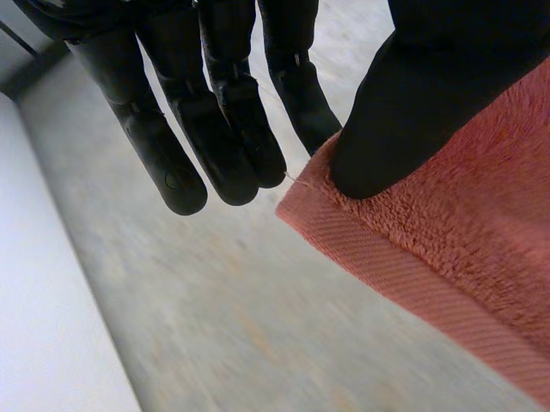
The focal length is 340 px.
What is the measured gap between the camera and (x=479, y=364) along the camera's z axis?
0.428 m

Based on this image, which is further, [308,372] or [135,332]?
[135,332]

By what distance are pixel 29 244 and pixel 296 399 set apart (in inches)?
22.48

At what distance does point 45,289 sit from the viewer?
1.919 feet

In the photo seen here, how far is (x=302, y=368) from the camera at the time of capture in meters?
0.495

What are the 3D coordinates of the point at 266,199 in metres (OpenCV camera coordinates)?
(-0.017, -0.018, 0.643)

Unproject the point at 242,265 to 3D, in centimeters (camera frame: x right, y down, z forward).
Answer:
(-5.9, 10.1, 60.0)

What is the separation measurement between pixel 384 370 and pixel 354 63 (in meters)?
0.601

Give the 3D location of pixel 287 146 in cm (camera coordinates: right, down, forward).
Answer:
(2.3, -12.7, 68.2)

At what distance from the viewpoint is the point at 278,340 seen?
524 millimetres

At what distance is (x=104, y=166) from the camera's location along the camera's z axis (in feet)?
2.779

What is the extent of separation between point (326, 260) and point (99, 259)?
49.0 cm

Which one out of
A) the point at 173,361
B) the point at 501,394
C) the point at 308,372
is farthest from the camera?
the point at 173,361

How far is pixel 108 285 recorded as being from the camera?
0.682 metres

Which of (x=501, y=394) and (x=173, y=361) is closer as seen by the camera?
(x=501, y=394)

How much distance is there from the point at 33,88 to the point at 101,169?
0.599 meters

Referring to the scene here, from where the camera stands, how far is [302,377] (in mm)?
490

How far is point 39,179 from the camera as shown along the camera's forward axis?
2.871 feet

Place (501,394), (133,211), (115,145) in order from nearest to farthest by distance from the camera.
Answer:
(501,394) < (133,211) < (115,145)

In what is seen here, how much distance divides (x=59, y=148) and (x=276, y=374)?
86.8 cm

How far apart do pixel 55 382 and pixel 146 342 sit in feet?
0.502

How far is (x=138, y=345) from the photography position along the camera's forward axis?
602mm

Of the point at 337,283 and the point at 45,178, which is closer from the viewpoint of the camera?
the point at 337,283
